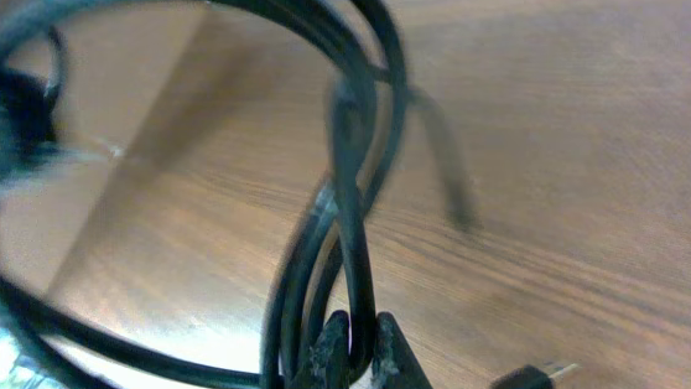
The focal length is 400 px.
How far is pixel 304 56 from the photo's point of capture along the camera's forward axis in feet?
2.06

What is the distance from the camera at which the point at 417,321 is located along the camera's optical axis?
0.34m

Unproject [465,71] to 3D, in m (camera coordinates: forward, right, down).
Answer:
(0.424, 0.128, -0.132)

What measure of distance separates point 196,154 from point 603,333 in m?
0.64

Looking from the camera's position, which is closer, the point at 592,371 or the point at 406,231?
the point at 592,371

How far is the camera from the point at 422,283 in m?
0.35

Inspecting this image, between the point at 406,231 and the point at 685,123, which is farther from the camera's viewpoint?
the point at 406,231

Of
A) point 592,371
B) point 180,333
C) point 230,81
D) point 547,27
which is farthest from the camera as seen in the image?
point 230,81

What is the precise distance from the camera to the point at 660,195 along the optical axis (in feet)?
0.89

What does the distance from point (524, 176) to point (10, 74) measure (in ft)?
1.11

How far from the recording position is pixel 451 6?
47.6 centimetres

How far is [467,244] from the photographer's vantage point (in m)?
0.34

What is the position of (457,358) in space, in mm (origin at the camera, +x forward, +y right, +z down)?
(311, 88, 128)

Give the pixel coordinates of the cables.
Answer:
(356, 207)

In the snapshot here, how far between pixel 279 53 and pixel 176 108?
29.5cm

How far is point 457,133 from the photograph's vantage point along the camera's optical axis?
397 mm

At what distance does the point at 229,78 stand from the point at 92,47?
329mm

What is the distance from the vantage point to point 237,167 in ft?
2.01
